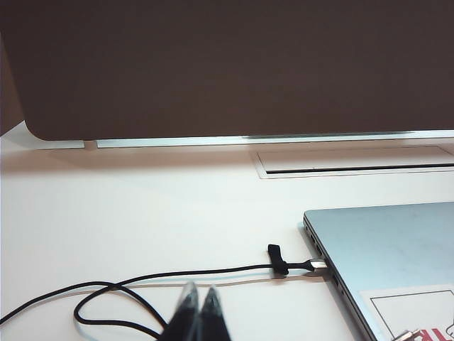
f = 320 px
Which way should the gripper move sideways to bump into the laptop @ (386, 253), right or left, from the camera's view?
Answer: right
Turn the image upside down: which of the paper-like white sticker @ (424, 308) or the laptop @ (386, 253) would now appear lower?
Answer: the laptop
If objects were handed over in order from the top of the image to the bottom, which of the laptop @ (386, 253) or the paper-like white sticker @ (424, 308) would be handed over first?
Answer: the laptop
